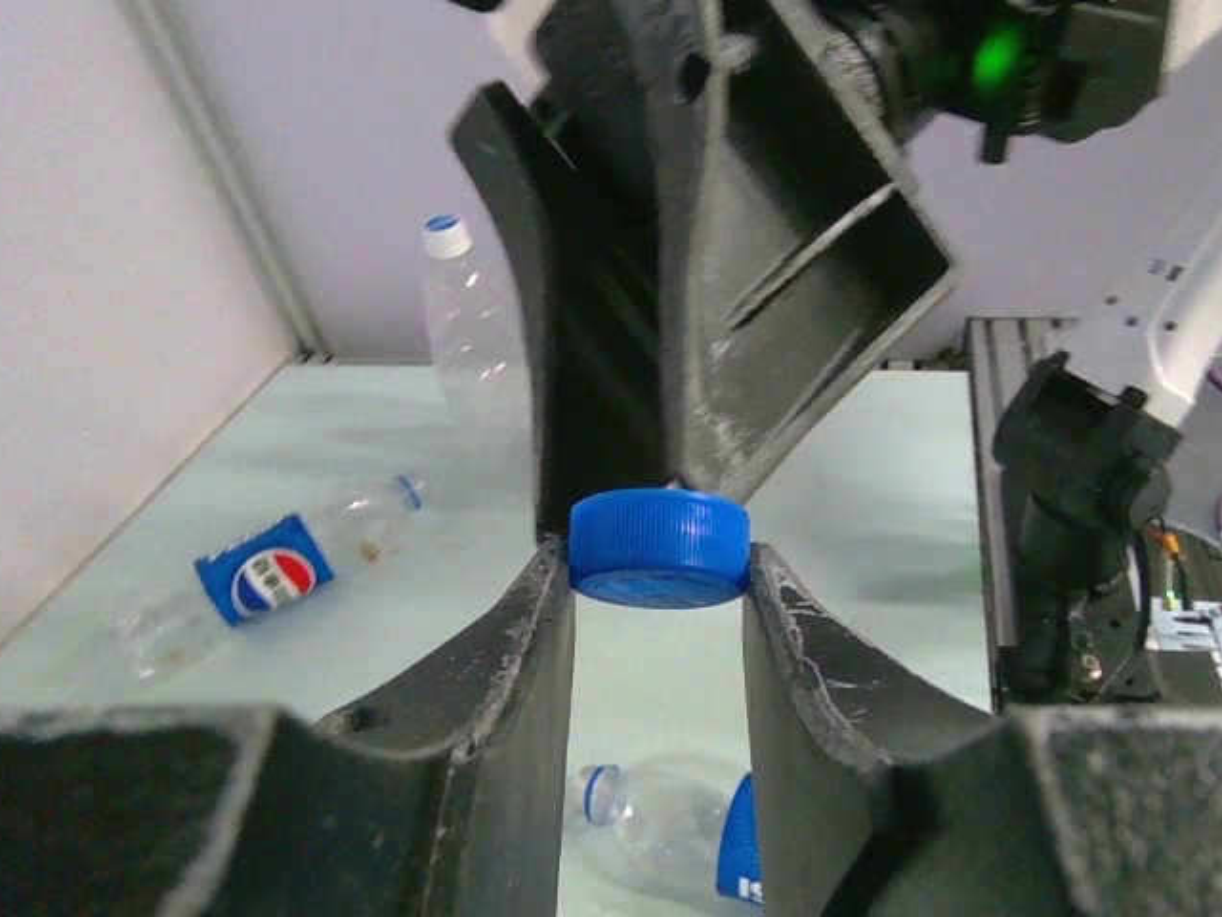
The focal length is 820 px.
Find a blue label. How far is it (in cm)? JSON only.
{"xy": [266, 572], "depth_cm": 56.8}
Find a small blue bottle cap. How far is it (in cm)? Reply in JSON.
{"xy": [659, 543], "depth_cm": 12.2}
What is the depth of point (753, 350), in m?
0.147
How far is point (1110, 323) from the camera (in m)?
0.426
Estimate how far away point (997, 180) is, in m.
0.688
